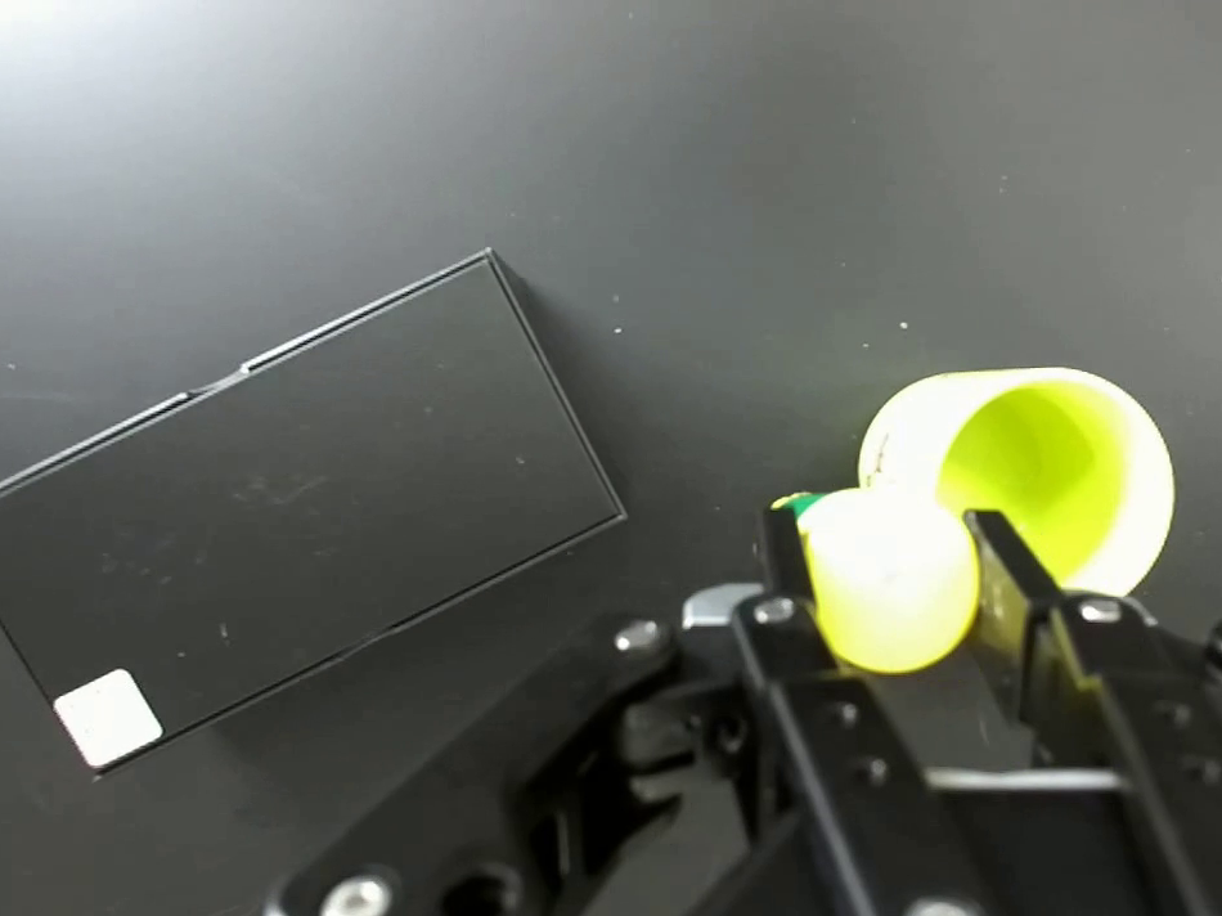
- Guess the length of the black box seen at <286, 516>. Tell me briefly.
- 197 millimetres or so.
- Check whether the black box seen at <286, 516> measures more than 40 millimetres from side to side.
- Yes
